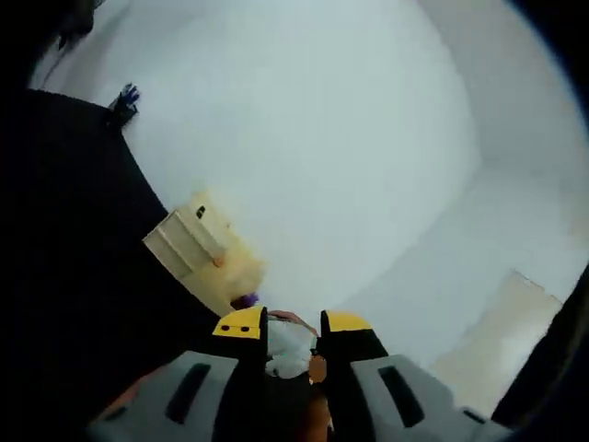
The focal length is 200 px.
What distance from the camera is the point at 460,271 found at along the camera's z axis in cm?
57.5

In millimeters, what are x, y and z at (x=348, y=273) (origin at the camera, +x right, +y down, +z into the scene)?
(217, 225, 805)

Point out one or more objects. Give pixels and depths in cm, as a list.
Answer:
- white worktop (341,166): 63.7 cm
- pale cosmetic bottle (287,343): 21.3 cm

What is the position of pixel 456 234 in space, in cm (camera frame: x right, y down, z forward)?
(76.7, 6.4, 70.8)

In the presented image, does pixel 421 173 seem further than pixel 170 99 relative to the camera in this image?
Yes

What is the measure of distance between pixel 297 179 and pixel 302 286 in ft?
1.39

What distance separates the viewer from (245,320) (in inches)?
3.37

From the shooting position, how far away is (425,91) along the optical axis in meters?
0.62

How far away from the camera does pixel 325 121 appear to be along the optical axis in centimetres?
57.0

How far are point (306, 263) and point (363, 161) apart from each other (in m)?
0.43

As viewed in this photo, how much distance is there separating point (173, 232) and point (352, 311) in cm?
75.2

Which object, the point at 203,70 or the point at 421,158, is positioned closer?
the point at 203,70

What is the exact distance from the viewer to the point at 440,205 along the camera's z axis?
0.88 m

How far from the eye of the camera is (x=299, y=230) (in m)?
0.67

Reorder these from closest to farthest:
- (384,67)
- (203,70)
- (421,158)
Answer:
1. (203,70)
2. (384,67)
3. (421,158)

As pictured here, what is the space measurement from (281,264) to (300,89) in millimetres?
602

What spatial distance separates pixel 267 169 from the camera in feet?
1.88

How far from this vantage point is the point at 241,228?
607mm
